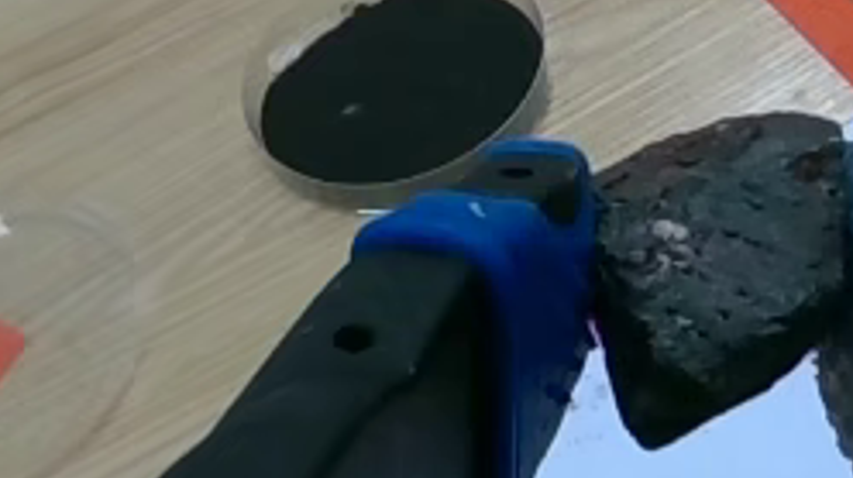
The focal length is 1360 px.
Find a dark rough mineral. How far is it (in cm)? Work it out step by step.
Pixel: (724, 252)
Opposite edges: (596, 280), (844, 280)
Size in the image = 844 - 596 = 248 px
Physical size ~ 2.4 cm
Depth = focal length * physical size / size in the image = 1360 * 2.4 / 248 = 13.2 cm
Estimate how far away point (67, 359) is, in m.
0.35
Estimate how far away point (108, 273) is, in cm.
36.5
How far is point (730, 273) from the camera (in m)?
0.13
